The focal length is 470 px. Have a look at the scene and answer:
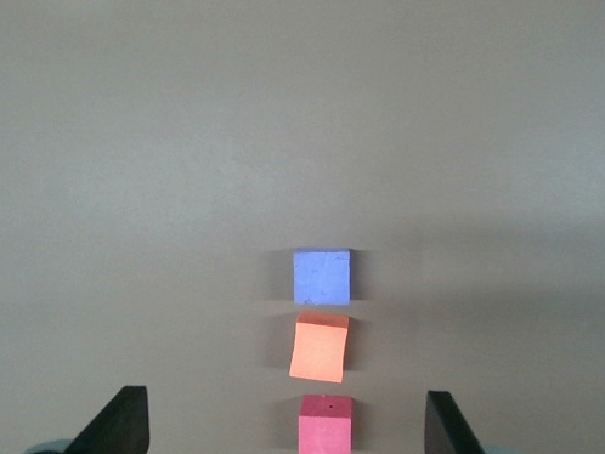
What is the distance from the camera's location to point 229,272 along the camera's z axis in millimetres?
588

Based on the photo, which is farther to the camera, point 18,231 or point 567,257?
point 18,231

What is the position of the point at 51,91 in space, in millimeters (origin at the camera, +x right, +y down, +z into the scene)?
(-314, -169, 600)

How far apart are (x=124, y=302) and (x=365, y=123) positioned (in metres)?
0.38

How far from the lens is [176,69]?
1.912ft

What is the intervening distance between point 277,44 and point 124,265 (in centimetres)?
33.3

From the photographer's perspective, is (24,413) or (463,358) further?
(24,413)

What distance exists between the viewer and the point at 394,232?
0.57 metres

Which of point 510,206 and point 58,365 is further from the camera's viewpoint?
point 58,365

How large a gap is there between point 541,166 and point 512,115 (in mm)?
69

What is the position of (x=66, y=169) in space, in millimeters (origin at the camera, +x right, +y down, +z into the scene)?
(-298, -73, 603)

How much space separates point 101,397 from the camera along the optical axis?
0.61m

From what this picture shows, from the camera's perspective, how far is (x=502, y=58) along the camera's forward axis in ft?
1.78

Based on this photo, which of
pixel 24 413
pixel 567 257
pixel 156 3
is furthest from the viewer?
pixel 24 413

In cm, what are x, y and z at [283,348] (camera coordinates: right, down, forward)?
(-2.3, 15.3, 58.6)

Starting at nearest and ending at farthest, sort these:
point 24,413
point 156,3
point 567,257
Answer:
point 567,257, point 156,3, point 24,413

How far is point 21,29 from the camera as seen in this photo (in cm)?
60.0

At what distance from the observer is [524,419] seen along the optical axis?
1.834ft

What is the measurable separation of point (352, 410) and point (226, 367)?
0.552 feet

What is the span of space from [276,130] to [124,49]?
8.41 inches

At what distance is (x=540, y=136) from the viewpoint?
1.783ft

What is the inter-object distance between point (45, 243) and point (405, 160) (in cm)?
46.5

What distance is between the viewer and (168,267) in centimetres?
59.6
